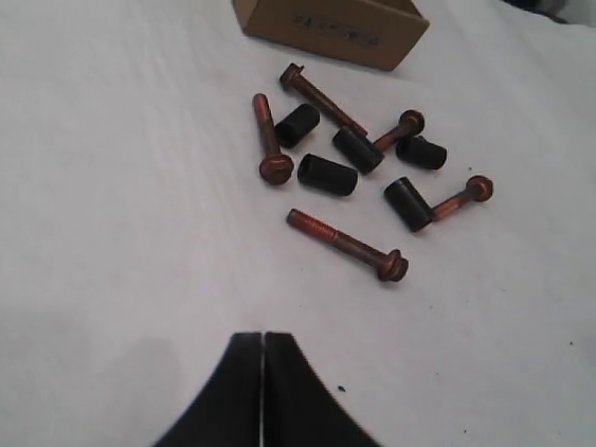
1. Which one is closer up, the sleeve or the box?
The sleeve
